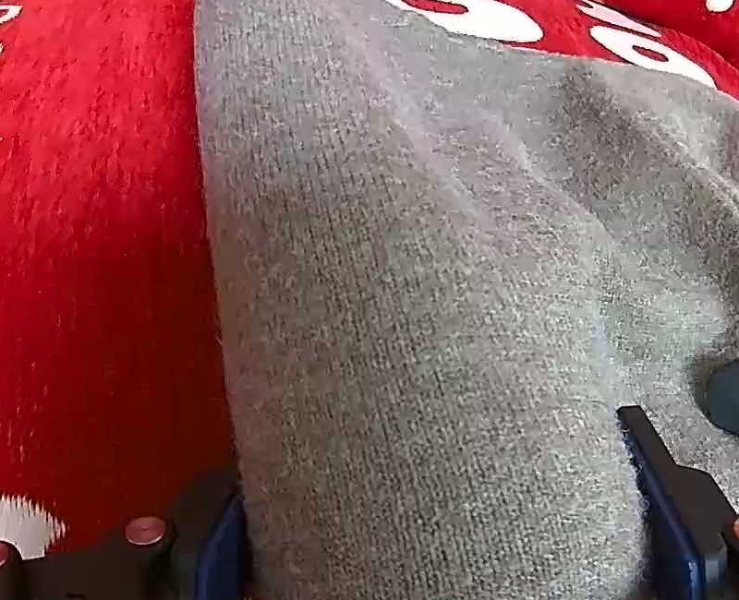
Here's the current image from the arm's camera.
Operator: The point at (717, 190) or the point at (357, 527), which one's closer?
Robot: the point at (357, 527)
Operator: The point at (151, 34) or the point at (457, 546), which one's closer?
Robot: the point at (457, 546)
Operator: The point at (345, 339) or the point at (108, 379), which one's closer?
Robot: the point at (345, 339)
